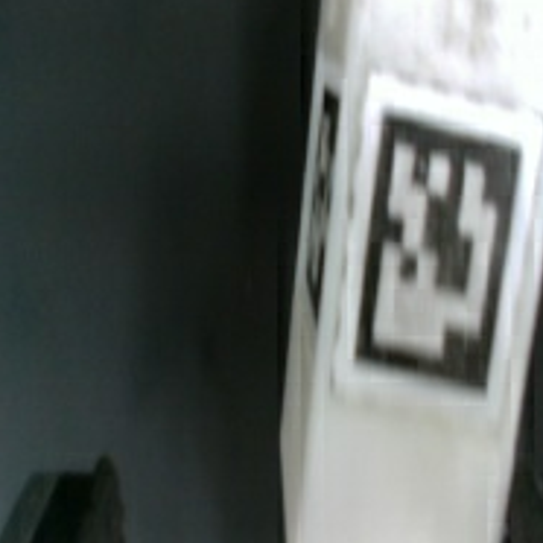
Question: Please tell me the depth of the surface at (337,150) as seen from the camera.
Answer: 6.2 centimetres

Question: Estimate how far from the lens the surface at (290,331) is.
Answer: 9.5 centimetres

Question: Estimate the camera's range to the surface at (68,156).
Answer: 8.9 centimetres

Question: How far would I have to move to get from the surface at (68,156) to the surface at (162,1) in a straight line?
Answer: 2.5 centimetres

Question: What depth does the camera see the surface at (162,1) at?
Answer: 8.6 centimetres

Question: camera to the surface at (404,243) distance pls
Answer: 6.2 centimetres

Question: Guess how far the surface at (328,529) is from the lens.
Answer: 6.8 centimetres

